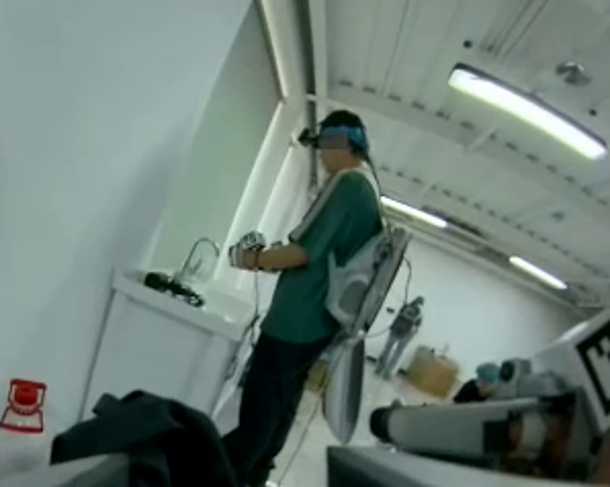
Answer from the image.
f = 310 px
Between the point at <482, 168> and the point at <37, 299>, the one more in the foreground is the point at <37, 299>.
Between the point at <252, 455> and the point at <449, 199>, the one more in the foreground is the point at <252, 455>.
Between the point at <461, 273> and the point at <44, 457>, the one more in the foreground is the point at <44, 457>.
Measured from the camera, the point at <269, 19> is 2.10 m away.
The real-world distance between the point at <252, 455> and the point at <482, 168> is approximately 4.12 m.
